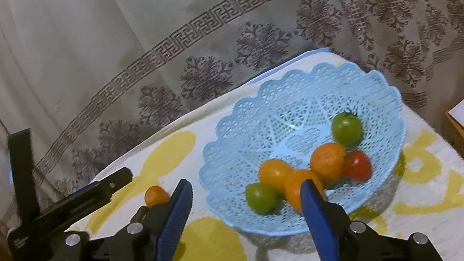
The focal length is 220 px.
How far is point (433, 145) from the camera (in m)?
0.158
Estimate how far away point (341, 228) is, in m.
0.076
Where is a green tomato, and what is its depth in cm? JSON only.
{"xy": [261, 197], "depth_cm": 19.3}
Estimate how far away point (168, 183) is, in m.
0.353
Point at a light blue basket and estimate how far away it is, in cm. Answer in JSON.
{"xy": [284, 123], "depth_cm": 29.1}
